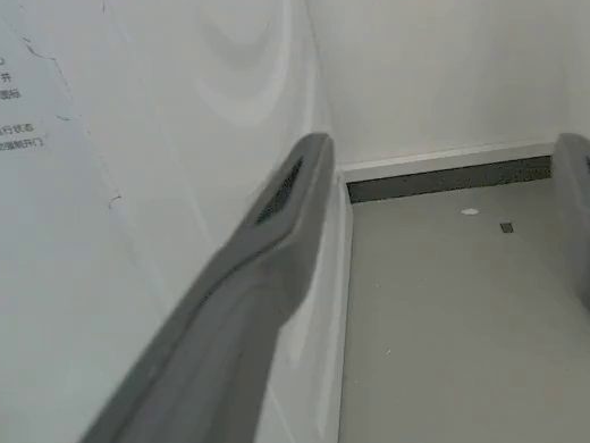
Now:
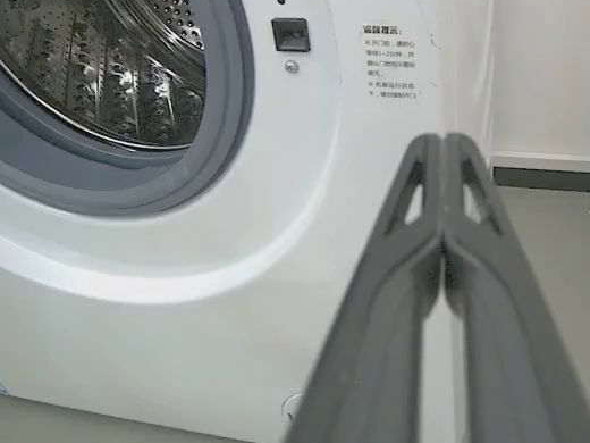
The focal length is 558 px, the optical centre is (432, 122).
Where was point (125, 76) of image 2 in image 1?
out of view
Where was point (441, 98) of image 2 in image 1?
[85, 136]
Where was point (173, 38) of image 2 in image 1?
out of view
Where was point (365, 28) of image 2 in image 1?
out of view
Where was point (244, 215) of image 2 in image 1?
out of view
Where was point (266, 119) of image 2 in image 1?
out of view
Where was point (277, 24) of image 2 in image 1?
out of view
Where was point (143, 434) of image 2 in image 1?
out of view
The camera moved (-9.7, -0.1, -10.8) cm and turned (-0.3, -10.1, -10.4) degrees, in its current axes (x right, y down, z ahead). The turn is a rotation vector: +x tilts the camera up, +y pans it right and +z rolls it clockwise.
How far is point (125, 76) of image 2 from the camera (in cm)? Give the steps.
Match in image 1: out of view, so can't triangulate
Depth by eye: about 72.4 cm
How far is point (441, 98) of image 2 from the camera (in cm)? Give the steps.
Match in image 1: (85, 136)
Lens distortion: small
With the camera's turn undone = (85, 136) rotated by (0.3, 10.1, 10.4) degrees = (212, 83)
Parallax in x = 212 - 441 = -229 px
Pixels from centre = 212 - 432 = -220 px
Depth = (focal length * move right - pixels from centre * move ahead) / parallax = (558 * (-9.7) - (-220) * (-10.8)) / (-229) = (-5412.6 - 2376) / (-229) = -7788.6 / (-229) = 34.0 cm
